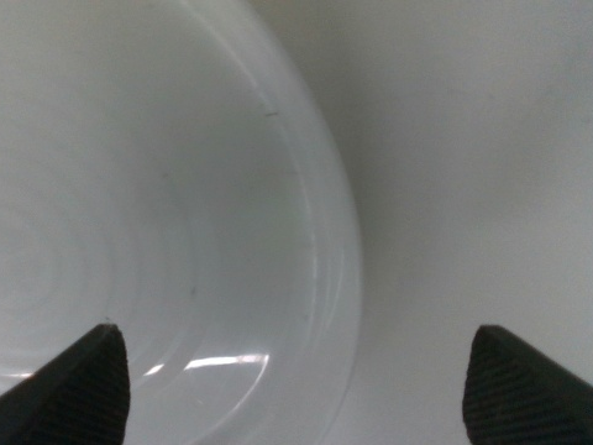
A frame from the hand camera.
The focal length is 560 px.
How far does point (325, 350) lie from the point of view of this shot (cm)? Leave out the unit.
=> 17.0
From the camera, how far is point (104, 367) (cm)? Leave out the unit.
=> 10.3
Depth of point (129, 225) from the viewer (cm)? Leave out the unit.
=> 15.2
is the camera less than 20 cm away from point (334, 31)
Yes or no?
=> yes
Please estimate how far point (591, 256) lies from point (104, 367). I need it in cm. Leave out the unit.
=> 13.1
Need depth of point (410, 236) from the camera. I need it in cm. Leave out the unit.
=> 15.7
